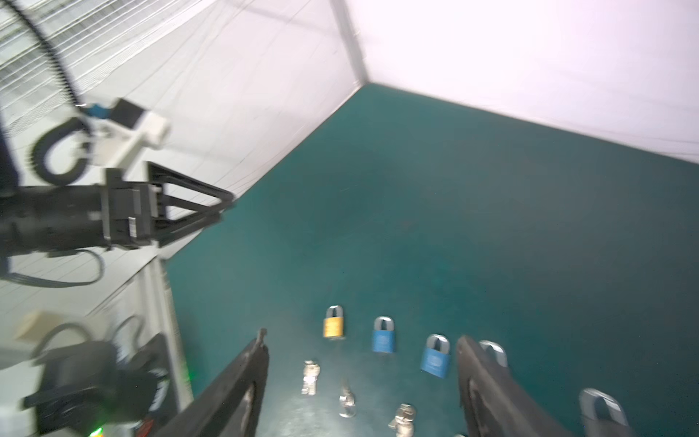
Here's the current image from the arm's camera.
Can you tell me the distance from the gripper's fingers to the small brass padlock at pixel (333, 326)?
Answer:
About 293 mm.
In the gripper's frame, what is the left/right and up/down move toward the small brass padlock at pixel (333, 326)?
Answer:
Left 39 mm; down 219 mm.
